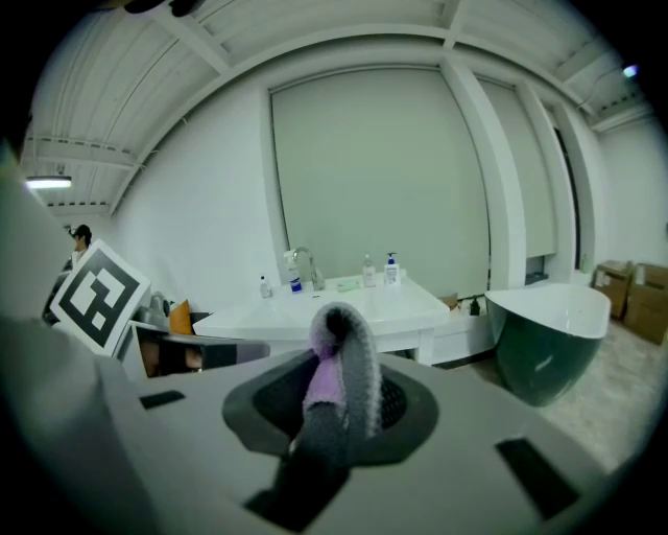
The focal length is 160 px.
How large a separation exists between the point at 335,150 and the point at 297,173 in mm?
316

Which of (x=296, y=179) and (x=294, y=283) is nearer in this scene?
(x=294, y=283)

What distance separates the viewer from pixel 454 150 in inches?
33.23

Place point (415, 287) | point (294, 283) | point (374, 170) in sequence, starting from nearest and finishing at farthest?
point (415, 287)
point (294, 283)
point (374, 170)

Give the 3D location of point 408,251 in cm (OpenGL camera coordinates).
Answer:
(50.5, 12.9, -104.2)

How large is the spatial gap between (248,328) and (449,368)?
4.414 feet

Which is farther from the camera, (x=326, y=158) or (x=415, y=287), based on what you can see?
(x=326, y=158)

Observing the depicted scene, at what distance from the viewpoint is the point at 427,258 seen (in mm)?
1034

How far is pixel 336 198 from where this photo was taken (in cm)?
103.0

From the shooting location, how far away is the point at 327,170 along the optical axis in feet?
3.284

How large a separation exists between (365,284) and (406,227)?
1.724 feet

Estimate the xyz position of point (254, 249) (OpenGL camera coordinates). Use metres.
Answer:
(-0.542, 0.135, -0.969)

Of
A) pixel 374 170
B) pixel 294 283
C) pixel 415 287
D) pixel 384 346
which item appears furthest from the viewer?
pixel 374 170

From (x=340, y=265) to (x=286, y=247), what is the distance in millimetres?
416

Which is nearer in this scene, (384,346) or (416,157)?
(384,346)

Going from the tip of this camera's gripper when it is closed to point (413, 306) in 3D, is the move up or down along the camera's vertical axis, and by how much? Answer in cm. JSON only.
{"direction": "down", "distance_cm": 6.5}

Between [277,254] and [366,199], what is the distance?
0.703 m

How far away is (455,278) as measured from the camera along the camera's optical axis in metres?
1.031

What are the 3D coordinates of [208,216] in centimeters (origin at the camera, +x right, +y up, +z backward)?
(-99.1, 40.9, -99.1)

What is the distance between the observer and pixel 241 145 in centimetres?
87.0

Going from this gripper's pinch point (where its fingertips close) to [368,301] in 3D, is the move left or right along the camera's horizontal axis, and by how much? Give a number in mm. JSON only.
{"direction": "right", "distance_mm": 139}

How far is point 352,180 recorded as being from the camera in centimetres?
99.5

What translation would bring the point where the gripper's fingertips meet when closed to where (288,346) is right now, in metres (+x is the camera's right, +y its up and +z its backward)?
(-0.162, -0.219, -0.409)

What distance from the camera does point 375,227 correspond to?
1.038m

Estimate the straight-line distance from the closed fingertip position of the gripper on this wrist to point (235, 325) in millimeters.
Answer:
584

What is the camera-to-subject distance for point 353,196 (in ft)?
3.334

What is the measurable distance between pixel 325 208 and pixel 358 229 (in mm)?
274
